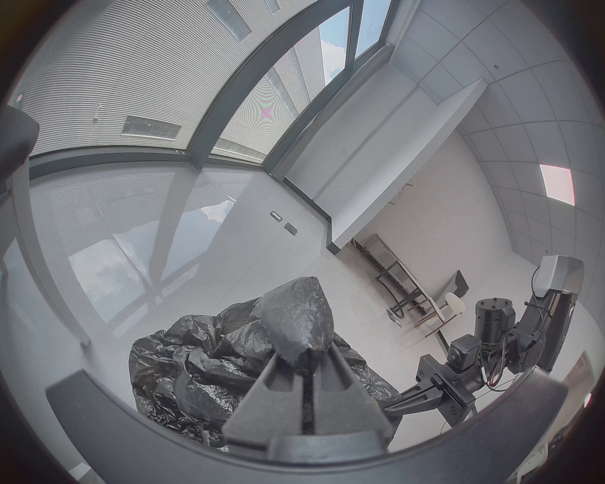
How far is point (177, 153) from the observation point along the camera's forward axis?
0.822 metres

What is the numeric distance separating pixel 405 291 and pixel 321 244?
2.336 meters

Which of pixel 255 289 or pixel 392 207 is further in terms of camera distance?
pixel 392 207

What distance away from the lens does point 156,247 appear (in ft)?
1.488

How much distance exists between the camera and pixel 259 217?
3.814 ft

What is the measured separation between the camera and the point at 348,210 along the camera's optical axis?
2105mm

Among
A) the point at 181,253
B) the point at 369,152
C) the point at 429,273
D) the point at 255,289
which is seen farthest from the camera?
the point at 429,273

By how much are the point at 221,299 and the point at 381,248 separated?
8.701 feet

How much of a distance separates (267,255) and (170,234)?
0.506m

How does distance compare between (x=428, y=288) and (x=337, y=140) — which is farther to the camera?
(x=428, y=288)

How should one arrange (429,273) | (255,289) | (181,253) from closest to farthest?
(181,253)
(255,289)
(429,273)

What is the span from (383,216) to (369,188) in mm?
811

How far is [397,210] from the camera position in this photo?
2.481 metres

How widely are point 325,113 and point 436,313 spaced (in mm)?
3364

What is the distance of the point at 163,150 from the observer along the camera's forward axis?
735 millimetres

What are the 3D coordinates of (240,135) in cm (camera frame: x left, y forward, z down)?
(60.5, 137.0, -105.6)

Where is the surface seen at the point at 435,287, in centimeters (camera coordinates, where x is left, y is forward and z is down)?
(-288.4, 284.6, 97.5)

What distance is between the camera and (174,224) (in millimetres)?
573

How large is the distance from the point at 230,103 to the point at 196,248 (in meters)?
0.969

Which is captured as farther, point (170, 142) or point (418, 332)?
point (418, 332)

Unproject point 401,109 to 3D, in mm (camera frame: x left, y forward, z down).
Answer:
(-1618, 1927, -2184)

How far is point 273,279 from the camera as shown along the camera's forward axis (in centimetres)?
79.3

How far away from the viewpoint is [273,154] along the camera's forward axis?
88.66 inches
